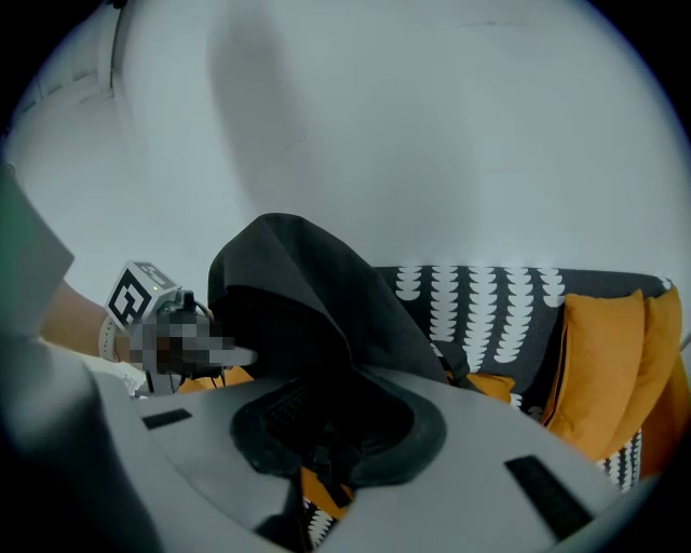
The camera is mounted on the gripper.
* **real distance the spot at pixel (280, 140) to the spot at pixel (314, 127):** 0.087 meters.
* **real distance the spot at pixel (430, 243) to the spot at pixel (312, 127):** 0.291 meters.
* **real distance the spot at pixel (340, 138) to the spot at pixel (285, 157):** 0.129 meters.
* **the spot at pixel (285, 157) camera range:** 0.276 meters.
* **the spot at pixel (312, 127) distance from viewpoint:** 0.219 meters.
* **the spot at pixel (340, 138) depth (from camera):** 0.218 meters.
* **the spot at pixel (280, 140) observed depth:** 0.255 meters.
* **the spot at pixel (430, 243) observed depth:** 0.271 meters.
